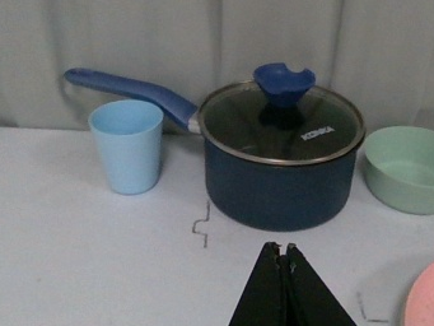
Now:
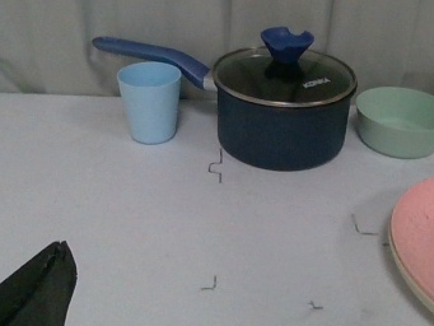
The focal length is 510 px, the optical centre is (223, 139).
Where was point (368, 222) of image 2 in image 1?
[376, 304]
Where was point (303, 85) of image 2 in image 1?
[302, 137]
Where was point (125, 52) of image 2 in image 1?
[101, 88]
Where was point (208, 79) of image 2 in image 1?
[194, 121]
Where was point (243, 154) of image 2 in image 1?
[233, 211]
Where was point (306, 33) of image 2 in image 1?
[306, 71]
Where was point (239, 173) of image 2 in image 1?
[228, 235]
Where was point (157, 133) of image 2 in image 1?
[136, 181]
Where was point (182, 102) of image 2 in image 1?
[167, 140]
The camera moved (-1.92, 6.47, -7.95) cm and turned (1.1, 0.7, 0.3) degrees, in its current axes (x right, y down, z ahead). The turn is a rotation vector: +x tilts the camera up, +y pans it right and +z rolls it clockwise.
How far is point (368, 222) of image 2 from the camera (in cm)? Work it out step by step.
Match in image 1: (376, 304)
Lens distortion: small
With the camera's turn undone = (376, 304) rotated by (-1.1, -0.7, -0.3) degrees = (371, 313)
Disparity in y = 313 − 222 = 91 px
Pixels from centre = 313 − 139 = 174 px
Depth = (focal length × move down − pixels from centre × move ahead) ÷ disparity = (510 × 6.47 − 174 × (-7.95)) ÷ 91 = (3299.7 − (-1383.3)) ÷ 91 = 4683 ÷ 91 = 51.5 cm
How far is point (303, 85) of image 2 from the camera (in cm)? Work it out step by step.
Match in image 1: (302, 137)
Lens distortion: small
With the camera's turn undone = (302, 137) rotated by (-1.1, -0.7, -0.3) degrees = (296, 146)
Disparity in y = 146 − 85 = 61 px
Pixels from centre = 146 − 139 = 7 px
Depth = (focal length × move down − pixels from centre × move ahead) ÷ disparity = (510 × 6.47 − 7 × (-7.95)) ÷ 61 = (3299.7 − (-55.65)) ÷ 61 = 3355.35 ÷ 61 = 55.0 cm
